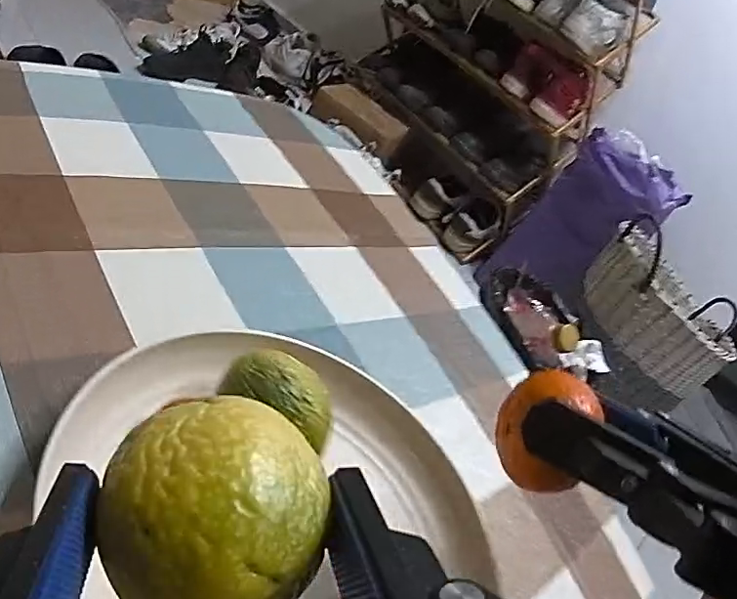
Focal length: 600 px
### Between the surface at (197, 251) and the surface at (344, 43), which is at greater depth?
the surface at (344, 43)

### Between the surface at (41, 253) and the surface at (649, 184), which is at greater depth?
the surface at (649, 184)

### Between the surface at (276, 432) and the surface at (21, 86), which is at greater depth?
the surface at (21, 86)

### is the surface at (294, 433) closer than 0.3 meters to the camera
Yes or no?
yes

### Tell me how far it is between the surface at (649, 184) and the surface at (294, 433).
approximately 1.366 meters

